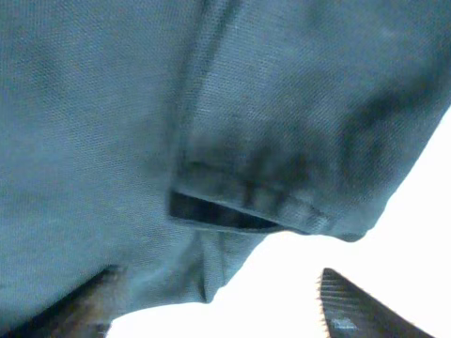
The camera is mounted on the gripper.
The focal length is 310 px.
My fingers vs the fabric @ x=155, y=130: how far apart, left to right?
Roughly 2.3 cm to the left.
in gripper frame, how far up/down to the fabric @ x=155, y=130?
It's 3.8 cm up in the gripper's frame.
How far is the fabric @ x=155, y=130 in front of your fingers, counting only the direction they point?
Looks like 3.2 cm.
